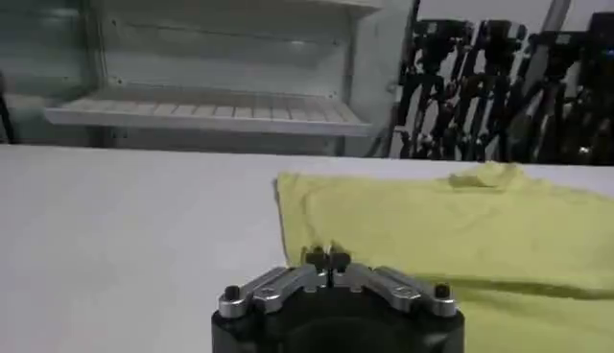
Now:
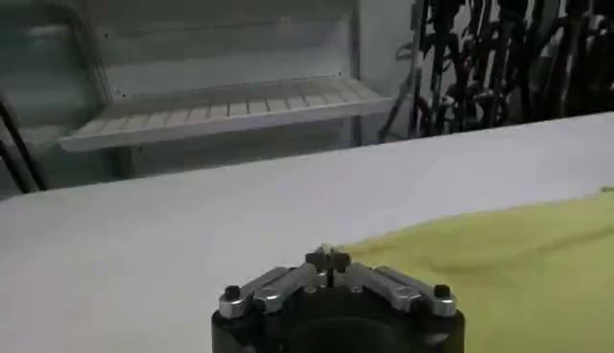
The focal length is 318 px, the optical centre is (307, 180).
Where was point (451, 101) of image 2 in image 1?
[430, 138]
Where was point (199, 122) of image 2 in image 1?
[185, 116]
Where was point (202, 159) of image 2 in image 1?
hidden
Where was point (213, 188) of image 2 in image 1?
[167, 168]
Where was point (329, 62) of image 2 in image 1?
[323, 85]
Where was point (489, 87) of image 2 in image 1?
[469, 133]
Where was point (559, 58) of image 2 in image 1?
[536, 117]
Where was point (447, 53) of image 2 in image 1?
[432, 93]
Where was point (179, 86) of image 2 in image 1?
[175, 82]
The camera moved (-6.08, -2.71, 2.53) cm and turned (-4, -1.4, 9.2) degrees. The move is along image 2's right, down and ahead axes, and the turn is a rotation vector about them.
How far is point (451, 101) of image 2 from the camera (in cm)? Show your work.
Match in image 1: (430, 138)
Lens distortion: small
Corrected for the turn = (430, 138) rotated by (4, 1.4, -9.2) degrees = (430, 94)
Parallax in x = 430 - 451 = -21 px
Pixels from centre = 430 - 307 = 123 px
Depth = (focal length * move right - pixels from centre * move ahead) / parallax = (318 * (-6.08) - 123 * 2.53) / (-21) = (-1933.44 - 311.19) / (-21) = -2244.63 / (-21) = 106.9 cm
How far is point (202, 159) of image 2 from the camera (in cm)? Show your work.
Match in image 1: hidden, so can't triangulate
Estimated depth: about 124.9 cm
